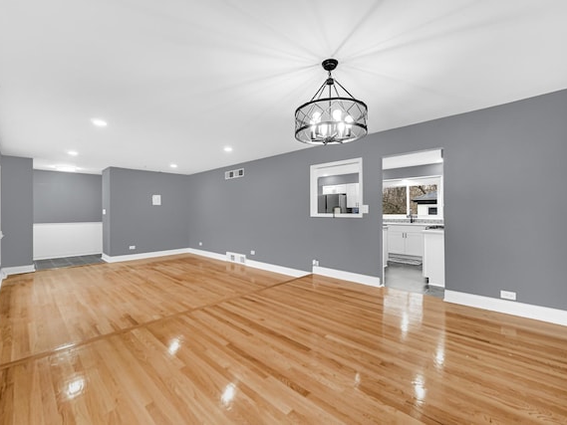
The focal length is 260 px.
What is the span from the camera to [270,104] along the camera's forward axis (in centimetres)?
305

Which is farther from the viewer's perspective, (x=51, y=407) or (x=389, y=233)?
(x=389, y=233)

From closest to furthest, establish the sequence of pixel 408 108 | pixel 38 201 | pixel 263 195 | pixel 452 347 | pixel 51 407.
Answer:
pixel 51 407
pixel 452 347
pixel 408 108
pixel 263 195
pixel 38 201

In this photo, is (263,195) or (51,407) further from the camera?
(263,195)

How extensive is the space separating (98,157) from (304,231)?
4.90 meters

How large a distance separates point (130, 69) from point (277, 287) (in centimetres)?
345

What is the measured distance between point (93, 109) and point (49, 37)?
4.83 ft

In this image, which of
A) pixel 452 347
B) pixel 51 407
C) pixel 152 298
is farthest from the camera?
pixel 152 298

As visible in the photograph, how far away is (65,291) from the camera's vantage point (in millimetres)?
4405

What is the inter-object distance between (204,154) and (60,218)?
5568mm

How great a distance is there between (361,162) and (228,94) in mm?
2465

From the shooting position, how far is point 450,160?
3.39m

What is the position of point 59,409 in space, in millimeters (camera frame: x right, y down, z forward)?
(-1414, 1248, 1655)

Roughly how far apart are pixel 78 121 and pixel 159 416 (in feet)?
12.6

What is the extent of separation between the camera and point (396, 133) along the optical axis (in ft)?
12.8

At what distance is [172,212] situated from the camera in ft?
26.5

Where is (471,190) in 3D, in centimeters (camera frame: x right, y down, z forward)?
(244, -28, 323)

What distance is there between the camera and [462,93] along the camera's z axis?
2729 millimetres

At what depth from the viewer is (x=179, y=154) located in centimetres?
560

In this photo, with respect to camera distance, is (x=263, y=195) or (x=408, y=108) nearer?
(x=408, y=108)

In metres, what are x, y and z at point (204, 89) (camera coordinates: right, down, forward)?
(-0.82, -1.30, 2.70)

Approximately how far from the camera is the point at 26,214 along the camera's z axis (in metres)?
5.67

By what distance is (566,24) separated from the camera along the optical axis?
5.63 feet
